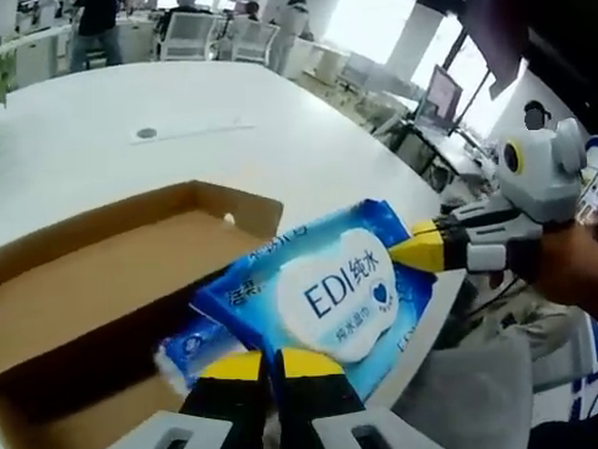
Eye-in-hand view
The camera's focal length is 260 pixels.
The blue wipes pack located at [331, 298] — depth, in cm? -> The blue wipes pack located at [331, 298] sits about 13.8 cm away.
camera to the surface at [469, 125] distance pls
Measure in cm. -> About 334.5 cm from the camera.
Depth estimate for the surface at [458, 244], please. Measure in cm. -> 16.2 cm from the camera.
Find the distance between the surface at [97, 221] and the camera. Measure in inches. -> Somewhere near 8.9 in.
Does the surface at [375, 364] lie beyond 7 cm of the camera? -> yes
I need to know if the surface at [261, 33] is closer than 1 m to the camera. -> no
